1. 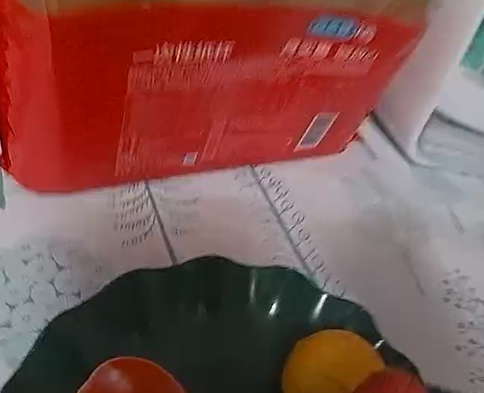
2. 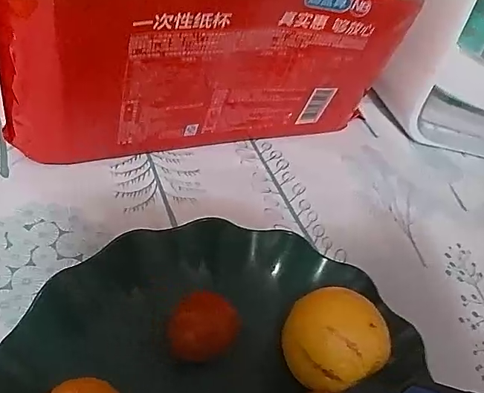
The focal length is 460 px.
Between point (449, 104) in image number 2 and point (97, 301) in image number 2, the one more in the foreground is point (97, 301) in image number 2.
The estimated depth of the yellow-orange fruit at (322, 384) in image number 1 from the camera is 19.6 centimetres.
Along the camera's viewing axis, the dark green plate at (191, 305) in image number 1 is 23.9 centimetres out.
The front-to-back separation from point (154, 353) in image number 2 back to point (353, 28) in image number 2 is 7.2 centimetres.
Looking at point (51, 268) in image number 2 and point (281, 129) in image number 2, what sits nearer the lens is point (51, 268) in image number 2.
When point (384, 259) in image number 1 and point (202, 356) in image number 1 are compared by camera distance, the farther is point (384, 259) in image number 1.
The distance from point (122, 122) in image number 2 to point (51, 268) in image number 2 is 10.2 centimetres.
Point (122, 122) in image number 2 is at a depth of 28.0 centimetres.
